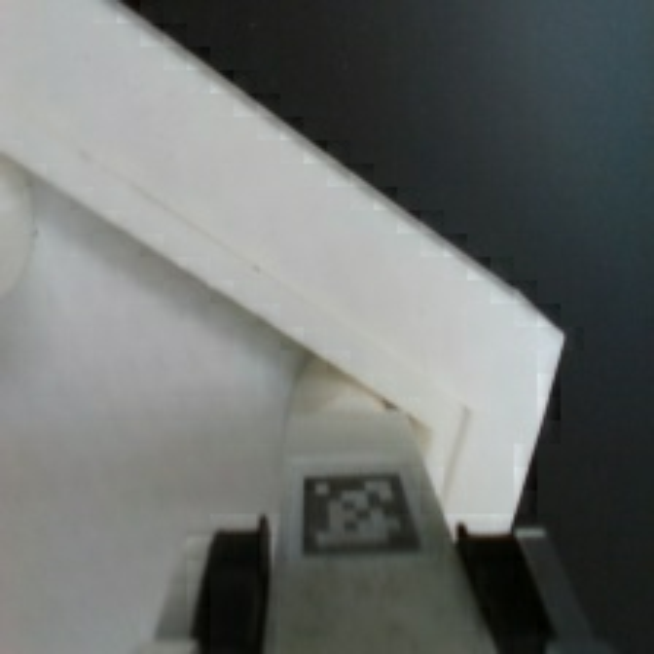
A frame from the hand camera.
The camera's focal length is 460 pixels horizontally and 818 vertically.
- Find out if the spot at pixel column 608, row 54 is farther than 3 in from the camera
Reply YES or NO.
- YES
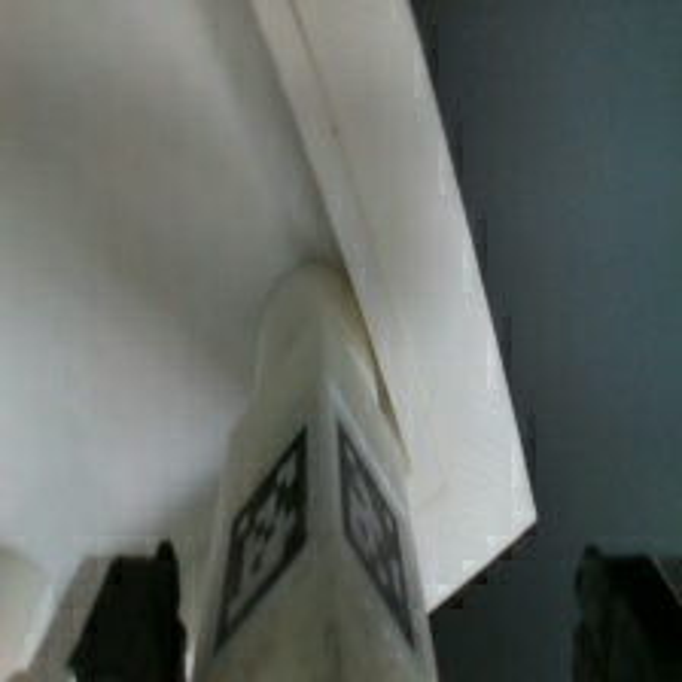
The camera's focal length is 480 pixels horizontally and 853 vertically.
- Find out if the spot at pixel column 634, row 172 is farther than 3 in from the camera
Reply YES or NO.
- YES
